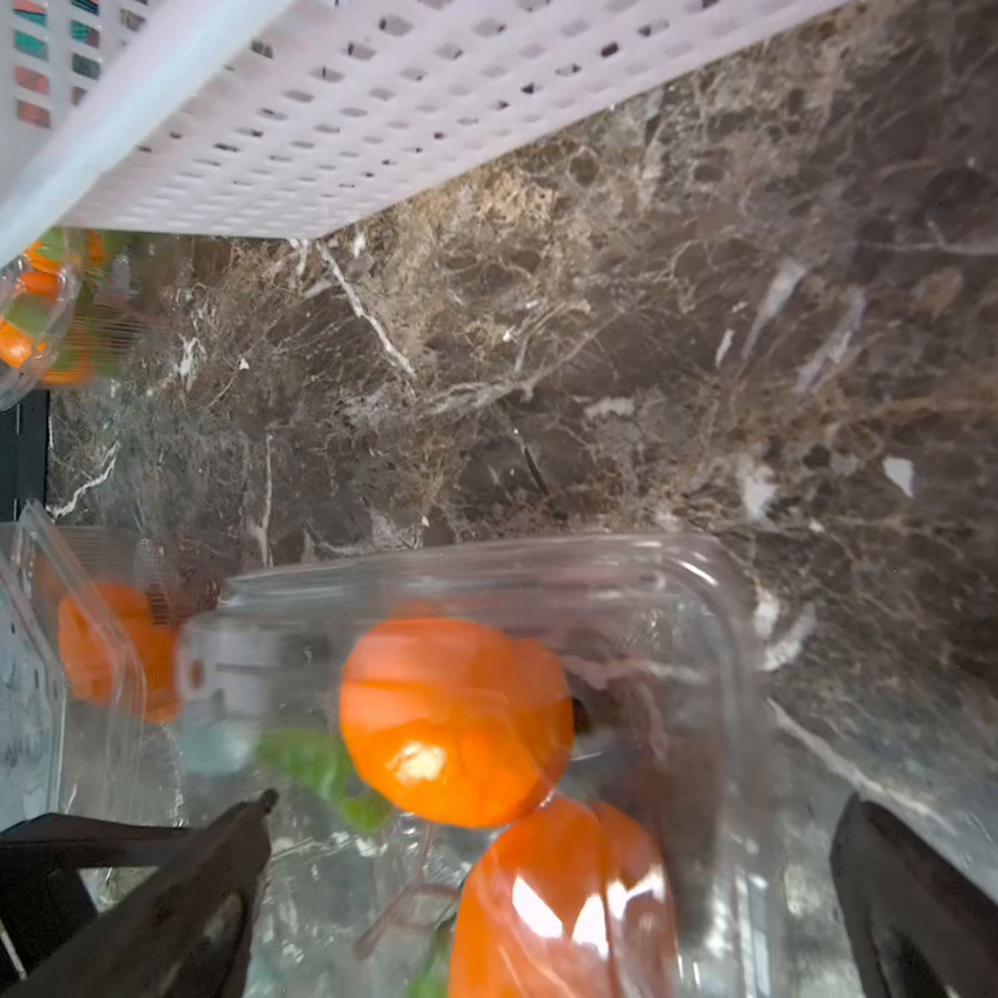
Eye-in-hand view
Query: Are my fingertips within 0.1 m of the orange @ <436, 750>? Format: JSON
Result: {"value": true}
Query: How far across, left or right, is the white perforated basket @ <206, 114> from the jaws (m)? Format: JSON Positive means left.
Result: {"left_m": 0.075}
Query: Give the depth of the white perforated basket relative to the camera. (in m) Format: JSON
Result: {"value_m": 0.122}
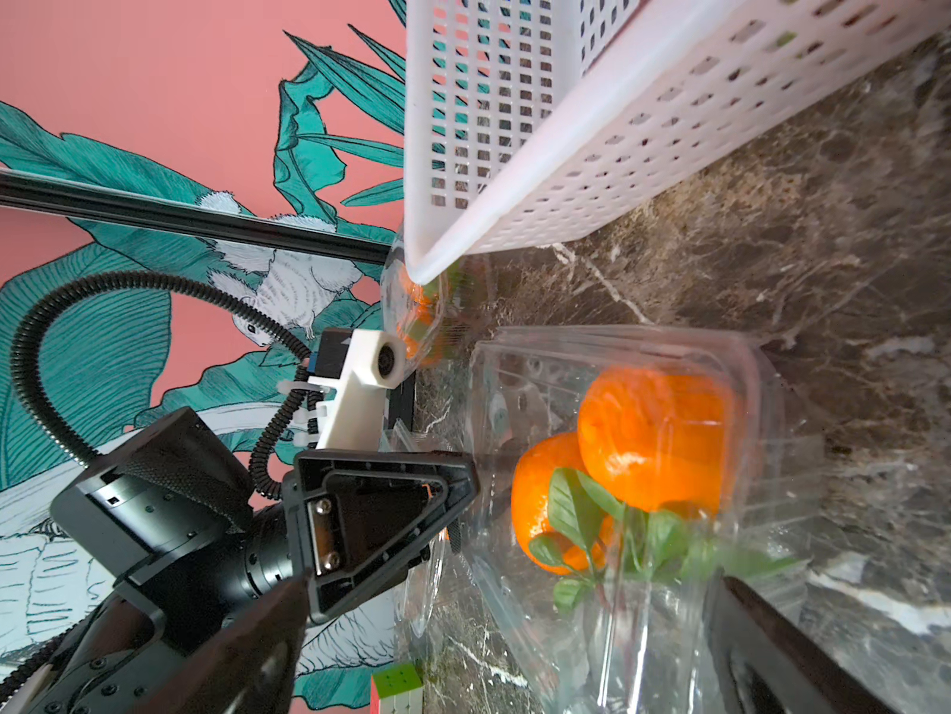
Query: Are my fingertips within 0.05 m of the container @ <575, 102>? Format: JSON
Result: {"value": false}
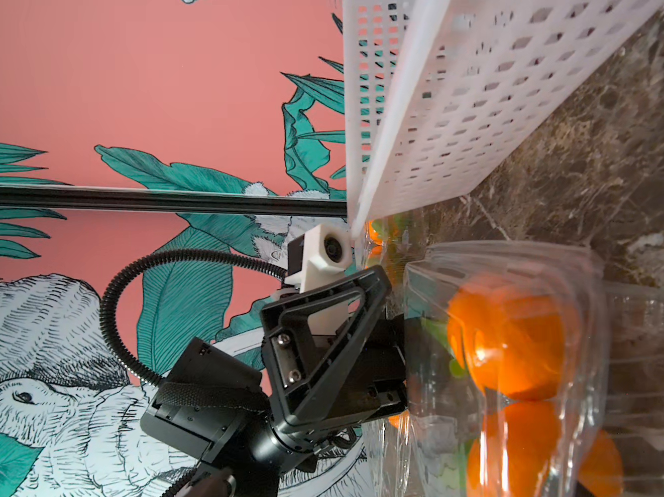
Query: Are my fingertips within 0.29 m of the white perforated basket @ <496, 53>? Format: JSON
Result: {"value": true}
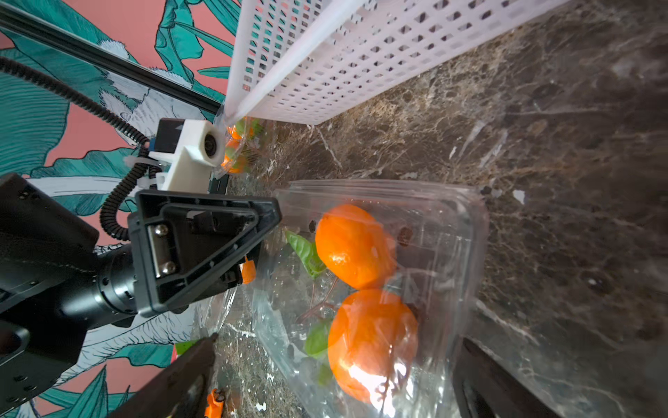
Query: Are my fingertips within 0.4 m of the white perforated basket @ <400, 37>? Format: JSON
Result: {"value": true}
